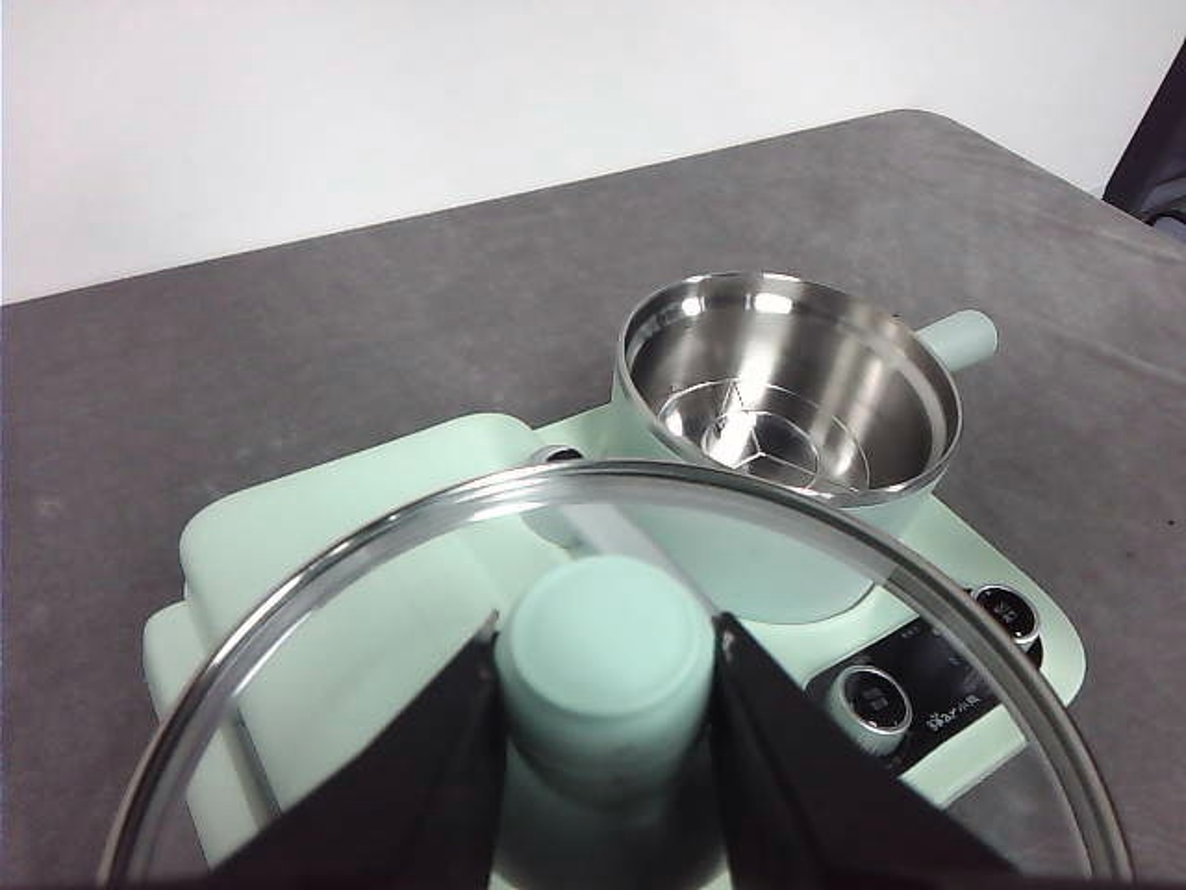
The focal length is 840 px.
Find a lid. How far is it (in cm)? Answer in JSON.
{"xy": [454, 666], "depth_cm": 10.4}
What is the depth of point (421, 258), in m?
0.66
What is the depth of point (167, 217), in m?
0.60
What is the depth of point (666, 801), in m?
0.11
